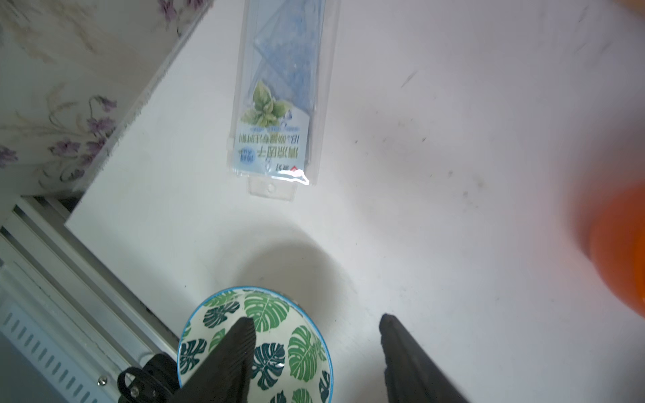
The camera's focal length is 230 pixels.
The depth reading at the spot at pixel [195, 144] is 22.4 centimeters.
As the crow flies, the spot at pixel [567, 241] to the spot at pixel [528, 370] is 11.3 centimeters.
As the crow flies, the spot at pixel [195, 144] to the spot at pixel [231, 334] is 19.5 centimeters.
